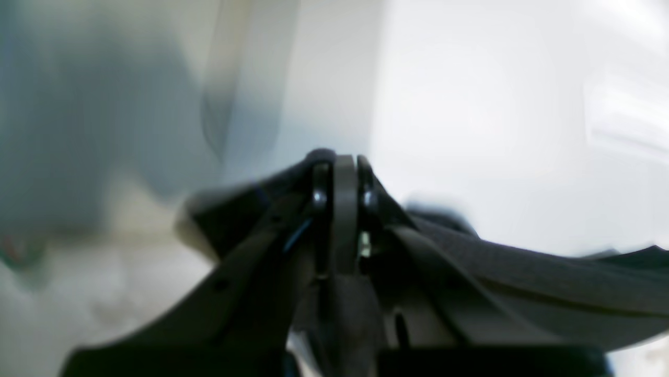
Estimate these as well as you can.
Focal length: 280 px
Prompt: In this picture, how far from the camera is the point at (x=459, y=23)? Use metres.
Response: 0.400 metres

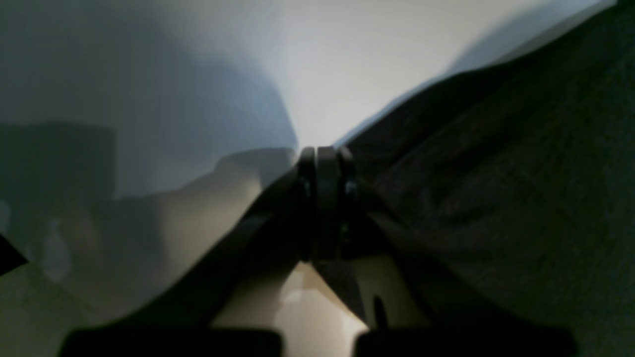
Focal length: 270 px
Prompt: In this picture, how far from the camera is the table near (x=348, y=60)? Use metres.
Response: 0.149 metres

